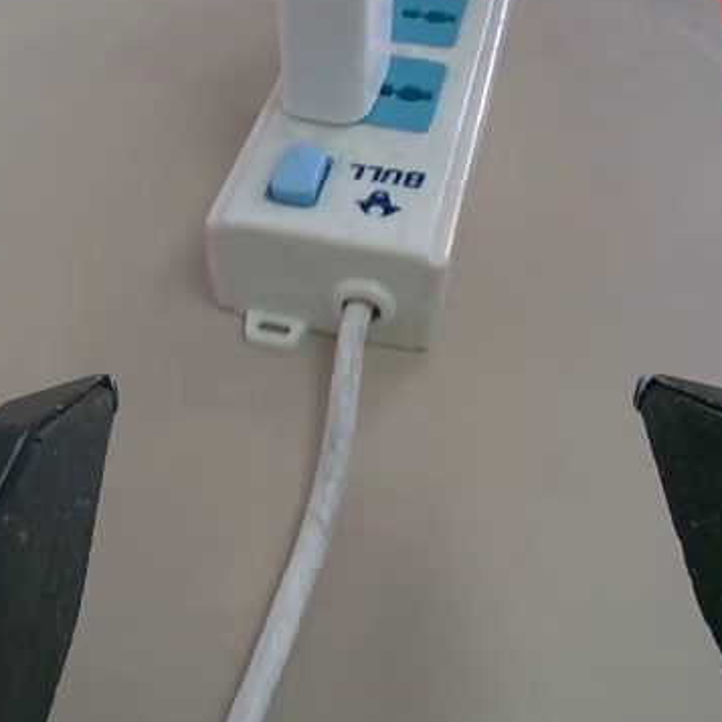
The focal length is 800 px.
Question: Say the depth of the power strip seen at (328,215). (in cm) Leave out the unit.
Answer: 18.2

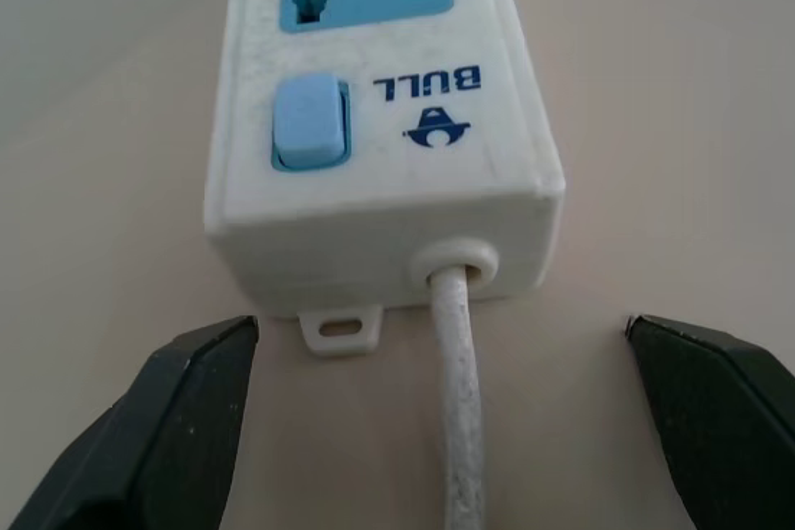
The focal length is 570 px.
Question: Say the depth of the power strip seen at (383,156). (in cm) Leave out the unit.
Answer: 8.5

